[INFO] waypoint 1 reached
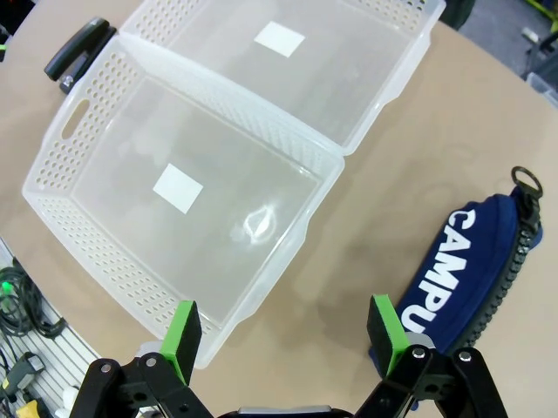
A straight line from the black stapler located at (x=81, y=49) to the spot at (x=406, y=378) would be 48.6 centimeters long.
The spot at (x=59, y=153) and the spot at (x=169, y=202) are 15.1 centimeters apart.
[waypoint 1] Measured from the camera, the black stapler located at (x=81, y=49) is 33.2 centimeters away.
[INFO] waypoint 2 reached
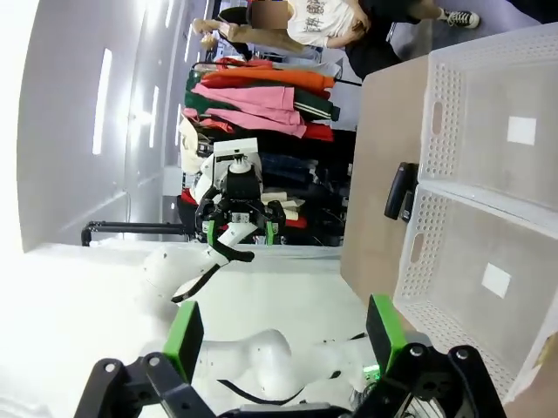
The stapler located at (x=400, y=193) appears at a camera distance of 57.4 centimeters.
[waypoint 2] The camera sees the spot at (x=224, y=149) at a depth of 54.3 centimeters.
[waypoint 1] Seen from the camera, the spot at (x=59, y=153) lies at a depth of 30.1 centimeters.
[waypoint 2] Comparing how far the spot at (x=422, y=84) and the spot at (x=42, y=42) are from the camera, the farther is the spot at (x=42, y=42).
